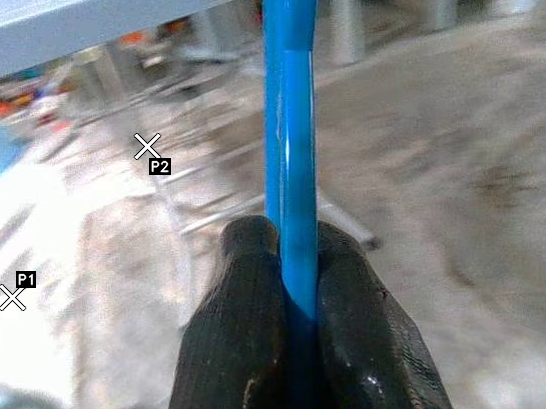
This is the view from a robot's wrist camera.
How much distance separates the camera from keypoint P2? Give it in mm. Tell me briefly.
Roughly 897 mm from the viewpoint.
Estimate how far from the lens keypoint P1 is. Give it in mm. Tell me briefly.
Around 1090 mm.
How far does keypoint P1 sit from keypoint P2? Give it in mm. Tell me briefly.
Roughly 617 mm in a straight line.
